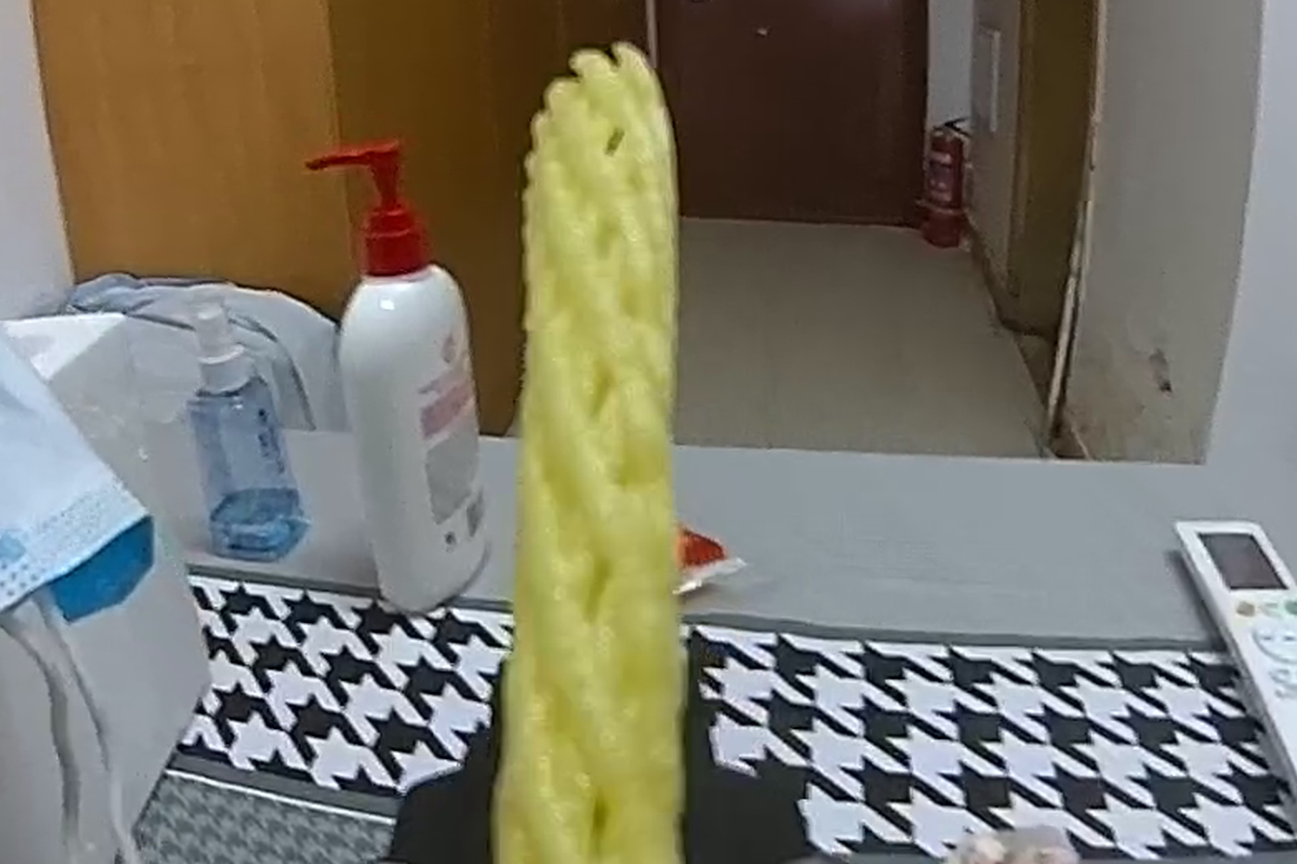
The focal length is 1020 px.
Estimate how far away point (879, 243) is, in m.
3.56
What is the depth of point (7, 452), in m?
0.17
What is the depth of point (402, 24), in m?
1.61
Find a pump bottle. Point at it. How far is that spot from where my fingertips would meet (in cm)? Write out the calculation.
Where the fingertips would meet: at (603, 711), depth ≈ 12.9 cm
Pump bottle: at (412, 442), depth ≈ 41.0 cm
Ahead = object depth - fingertip depth = 41.0 - 12.9 = 28.1 cm
Right of the fingertips ≈ -7.5 cm
Down from the fingertips ≈ -3.1 cm
Straight-line distance = √(ahead² + right² + down²) = √(28.1² + (-7.5)² + (-3.1)²) = 29.2 cm
